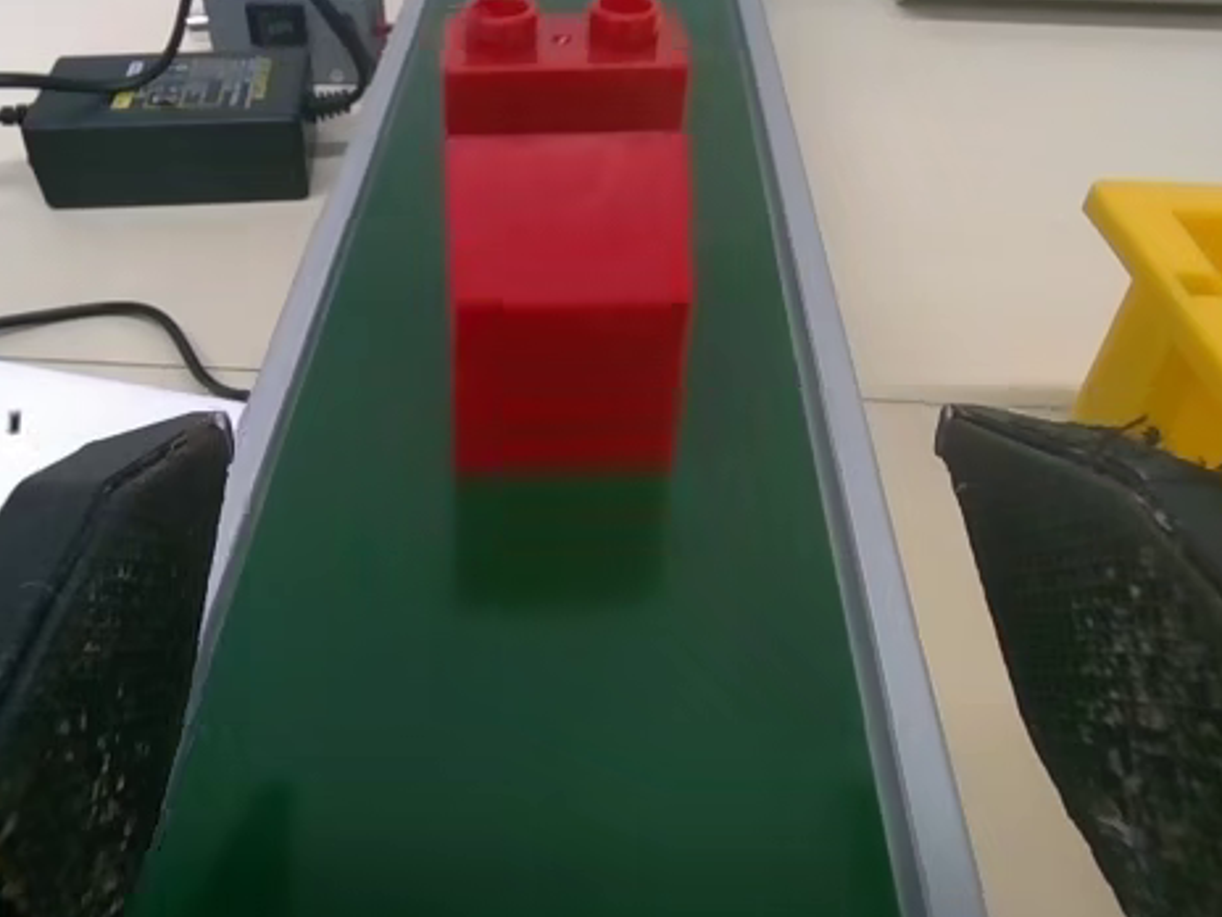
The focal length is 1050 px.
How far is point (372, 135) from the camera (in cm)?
22.6
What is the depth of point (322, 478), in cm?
15.1
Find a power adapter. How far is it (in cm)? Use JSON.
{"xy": [214, 133], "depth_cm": 32.3}
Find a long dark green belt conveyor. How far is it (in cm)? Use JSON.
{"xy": [551, 725], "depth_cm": 12.2}
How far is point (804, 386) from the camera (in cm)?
16.4
